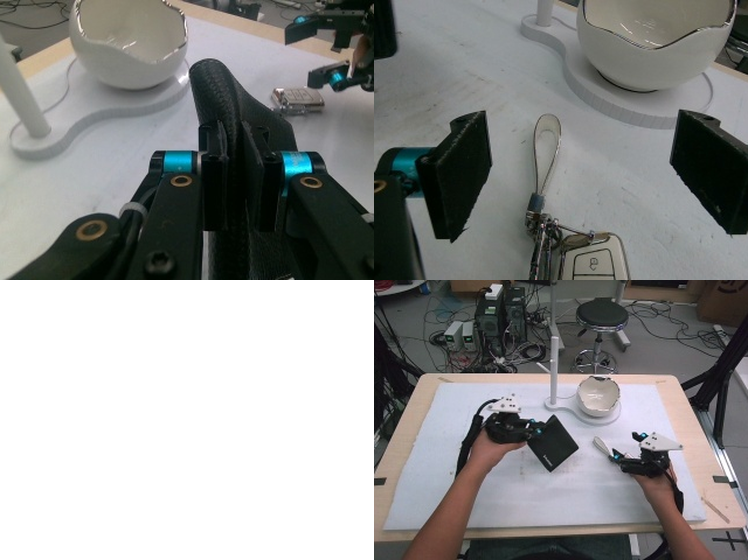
Question: As seen in the photo, which lies farther from the camera: point (290, 13) or point (153, 105)?
Answer: Point (290, 13).

Question: For this image, is the camera closer to point (52, 178) or not, when compared with point (265, 187)? Return a boolean.
Answer: False

Question: Who's farther from the camera here, point (67, 160) or point (273, 264)?
Answer: Point (67, 160).

